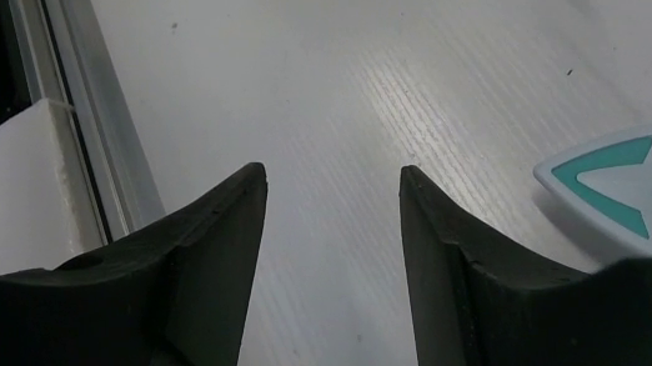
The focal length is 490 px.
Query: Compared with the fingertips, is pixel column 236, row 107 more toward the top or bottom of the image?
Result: Pixel column 236, row 107 is closer to the top edge than the fingertips.
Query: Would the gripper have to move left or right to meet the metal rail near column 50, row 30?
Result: Pretty sure it's left.
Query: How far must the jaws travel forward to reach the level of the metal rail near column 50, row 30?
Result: It's 18 centimeters.
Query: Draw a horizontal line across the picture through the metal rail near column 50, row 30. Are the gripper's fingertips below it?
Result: Yes.
